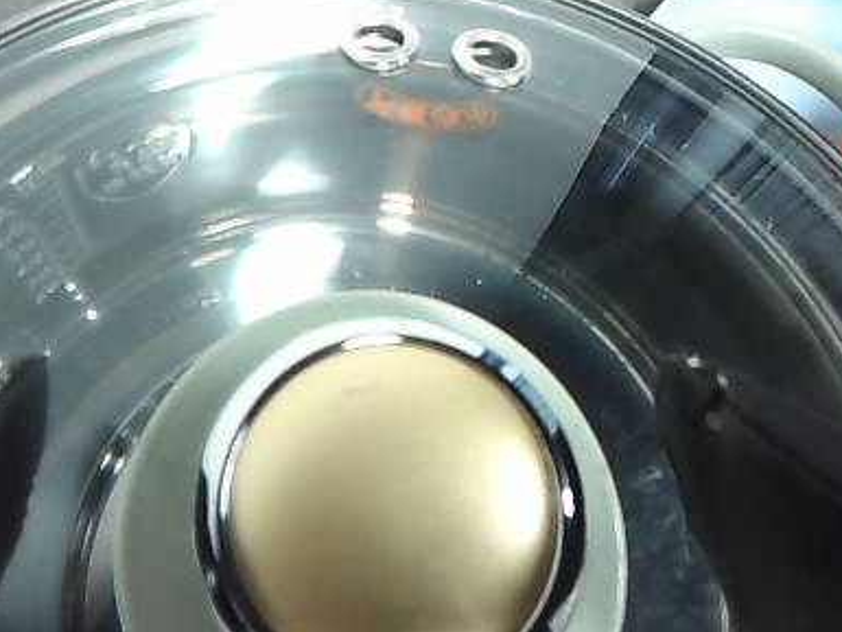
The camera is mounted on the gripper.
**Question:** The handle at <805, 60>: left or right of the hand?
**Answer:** It's right for the handle at <805, 60>.

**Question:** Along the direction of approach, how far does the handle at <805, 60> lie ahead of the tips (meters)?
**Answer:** 0.119 m more.

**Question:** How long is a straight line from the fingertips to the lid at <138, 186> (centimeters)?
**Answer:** roughly 10.4 cm

